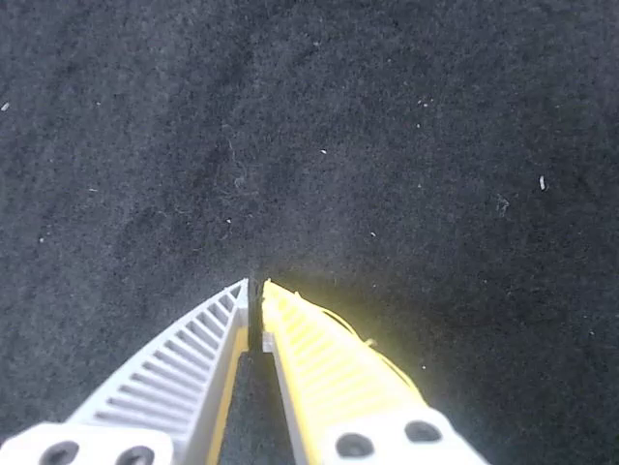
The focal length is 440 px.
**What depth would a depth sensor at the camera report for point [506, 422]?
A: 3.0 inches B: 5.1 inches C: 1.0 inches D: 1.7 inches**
B: 5.1 inches

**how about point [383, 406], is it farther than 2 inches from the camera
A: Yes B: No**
A: Yes

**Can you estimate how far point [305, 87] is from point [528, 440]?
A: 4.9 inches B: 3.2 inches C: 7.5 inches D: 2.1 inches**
A: 4.9 inches

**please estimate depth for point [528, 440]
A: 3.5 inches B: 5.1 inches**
B: 5.1 inches

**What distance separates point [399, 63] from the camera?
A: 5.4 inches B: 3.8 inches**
A: 5.4 inches

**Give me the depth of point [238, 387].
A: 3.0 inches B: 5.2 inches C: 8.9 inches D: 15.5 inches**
B: 5.2 inches

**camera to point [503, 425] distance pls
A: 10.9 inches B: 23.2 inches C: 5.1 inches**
C: 5.1 inches

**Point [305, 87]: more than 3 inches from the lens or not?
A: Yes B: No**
A: Yes

